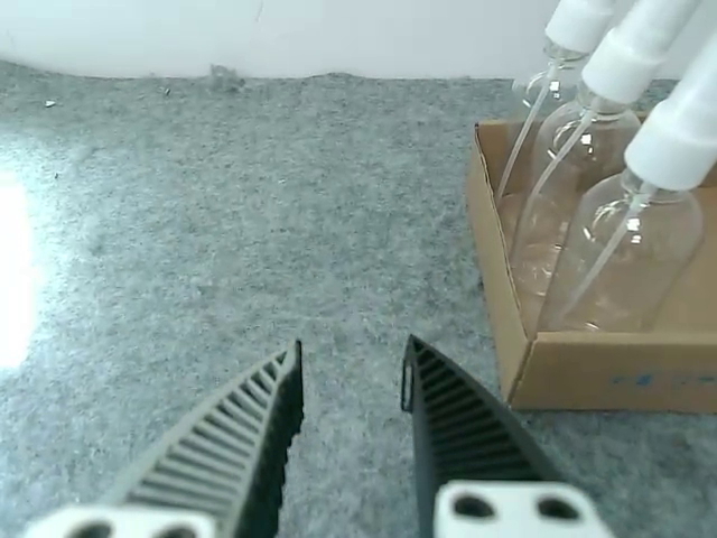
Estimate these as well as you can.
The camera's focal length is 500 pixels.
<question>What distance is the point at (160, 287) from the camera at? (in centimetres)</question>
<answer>About 30 centimetres</answer>
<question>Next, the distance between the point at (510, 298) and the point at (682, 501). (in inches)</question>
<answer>About 4 inches</answer>
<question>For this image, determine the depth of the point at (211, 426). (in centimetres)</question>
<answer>About 10 centimetres</answer>
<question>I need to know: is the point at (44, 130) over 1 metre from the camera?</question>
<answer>No</answer>
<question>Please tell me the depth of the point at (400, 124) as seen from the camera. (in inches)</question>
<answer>About 16 inches</answer>
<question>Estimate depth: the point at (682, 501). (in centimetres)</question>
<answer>About 20 centimetres</answer>
